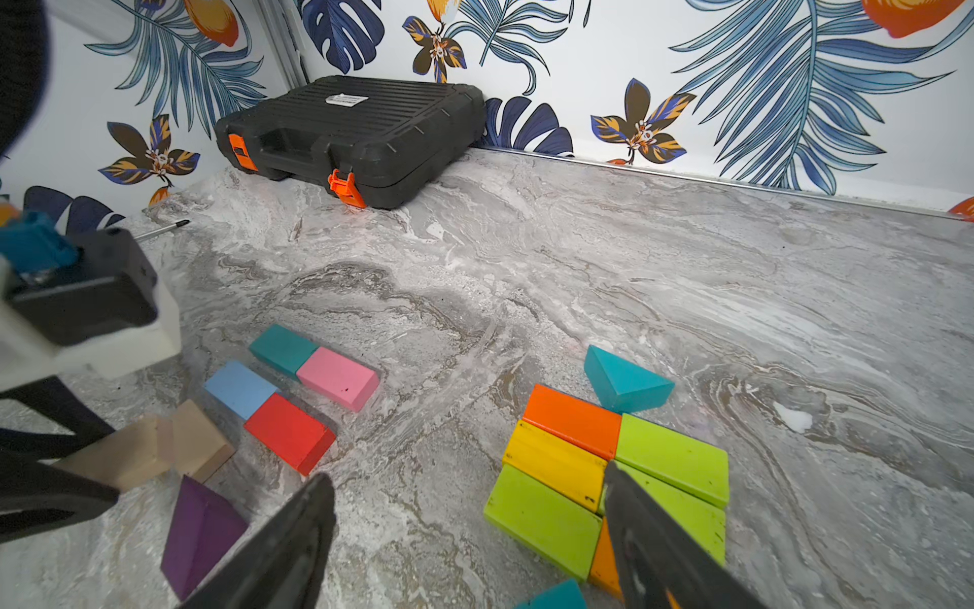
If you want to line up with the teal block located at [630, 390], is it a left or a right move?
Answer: Right, that's it.
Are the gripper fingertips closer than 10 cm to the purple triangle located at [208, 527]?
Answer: no
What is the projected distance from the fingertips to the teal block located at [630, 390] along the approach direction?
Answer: 11.5 cm from the fingertips.
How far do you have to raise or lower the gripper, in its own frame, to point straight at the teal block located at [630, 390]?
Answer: Go 6.4 cm down.
